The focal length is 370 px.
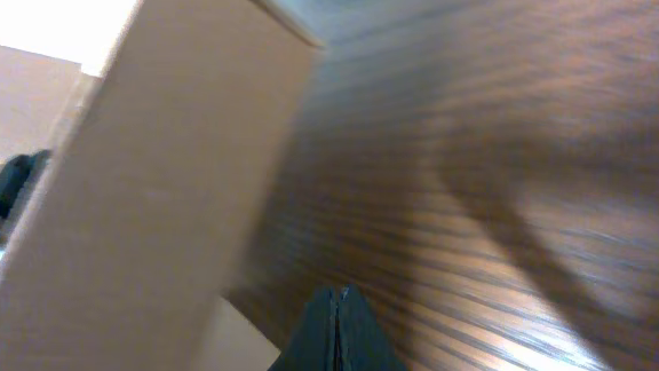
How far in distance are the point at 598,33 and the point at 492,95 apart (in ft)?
0.10

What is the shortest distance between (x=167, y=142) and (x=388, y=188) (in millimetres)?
82

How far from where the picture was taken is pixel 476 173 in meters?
0.12

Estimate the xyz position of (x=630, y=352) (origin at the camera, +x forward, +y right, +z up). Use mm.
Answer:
(83, 69, -38)

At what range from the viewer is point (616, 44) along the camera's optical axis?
8.9 centimetres

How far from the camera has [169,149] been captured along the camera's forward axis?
115mm

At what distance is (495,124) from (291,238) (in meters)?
0.13

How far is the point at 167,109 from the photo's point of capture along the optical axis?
0.11 meters

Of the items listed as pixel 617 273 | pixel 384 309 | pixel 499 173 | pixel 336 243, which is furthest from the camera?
pixel 336 243

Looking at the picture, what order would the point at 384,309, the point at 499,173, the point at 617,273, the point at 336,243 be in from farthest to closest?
the point at 336,243, the point at 384,309, the point at 499,173, the point at 617,273

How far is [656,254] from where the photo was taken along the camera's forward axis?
0.08m

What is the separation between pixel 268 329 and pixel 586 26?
0.20m

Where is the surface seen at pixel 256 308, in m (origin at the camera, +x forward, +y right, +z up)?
(0.232, -0.045, -0.076)

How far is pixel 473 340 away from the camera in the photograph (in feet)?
0.38

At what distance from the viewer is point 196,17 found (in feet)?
0.36

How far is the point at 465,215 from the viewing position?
12.0cm

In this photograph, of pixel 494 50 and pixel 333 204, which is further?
pixel 333 204

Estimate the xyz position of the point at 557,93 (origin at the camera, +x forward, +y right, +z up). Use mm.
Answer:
(99, 62, 25)

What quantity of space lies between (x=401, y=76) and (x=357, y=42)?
0.04m

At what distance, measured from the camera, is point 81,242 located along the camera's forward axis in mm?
105

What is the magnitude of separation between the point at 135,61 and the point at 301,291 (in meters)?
0.13

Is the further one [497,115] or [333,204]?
[333,204]

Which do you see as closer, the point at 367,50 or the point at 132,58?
the point at 132,58
